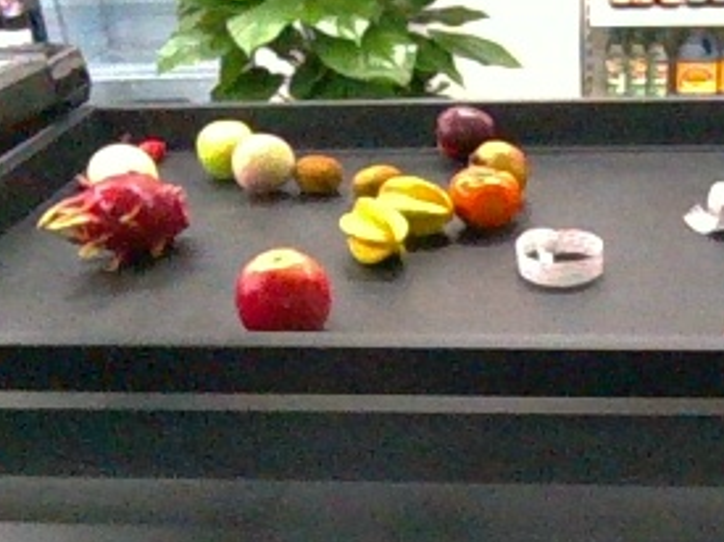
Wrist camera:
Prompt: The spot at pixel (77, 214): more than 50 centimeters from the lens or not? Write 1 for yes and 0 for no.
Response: 1

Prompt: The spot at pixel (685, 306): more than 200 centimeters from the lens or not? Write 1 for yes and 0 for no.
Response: 0

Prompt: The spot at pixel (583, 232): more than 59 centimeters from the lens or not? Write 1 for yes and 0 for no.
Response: 1

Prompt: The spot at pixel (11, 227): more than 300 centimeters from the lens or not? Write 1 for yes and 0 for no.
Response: 0

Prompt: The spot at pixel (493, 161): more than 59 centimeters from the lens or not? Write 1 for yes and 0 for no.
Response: 1

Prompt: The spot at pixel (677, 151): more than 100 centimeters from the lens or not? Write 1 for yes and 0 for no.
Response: 1

